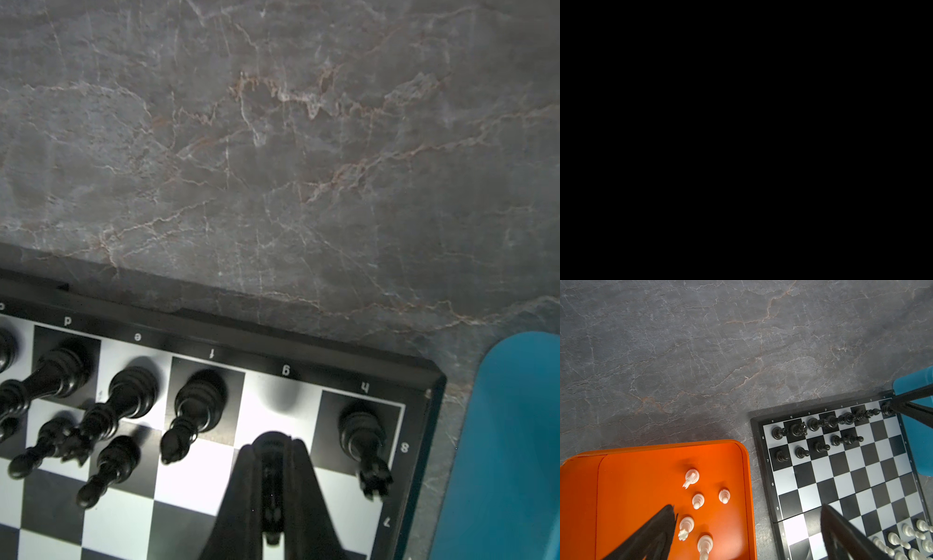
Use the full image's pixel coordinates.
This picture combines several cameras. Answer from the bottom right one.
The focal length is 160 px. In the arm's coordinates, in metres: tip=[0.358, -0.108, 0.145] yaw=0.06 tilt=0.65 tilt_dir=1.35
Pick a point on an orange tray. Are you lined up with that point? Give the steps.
Orange tray: at (574, 498)
Going straight down, the gripper lands at: (727, 476)
Gap right in the picture ≈ -0.159 m
Gap up in the picture ≈ -0.009 m
Picture right, in the arm's axes = (cos(yaw), sin(yaw)) = (cos(0.06), sin(0.06)) = (0.998, 0.060)
Picture up, in the arm's axes = (-sin(yaw), cos(yaw)) = (-0.060, 0.998)
Move = gap right × picture right + gap up × picture up = -0.159 × (0.998, 0.060) + (-0.009) × (-0.060, 0.998) = (-0.158, -0.019) m
Target = tip + move = (0.358, -0.108) + (-0.158, -0.019) = (0.200, -0.127) m
Distance to move = √((-0.158)² + (-0.019)²) = 0.159 m
Lined up (within 0.02 m)? 0.159 ≥ 0.02, so no
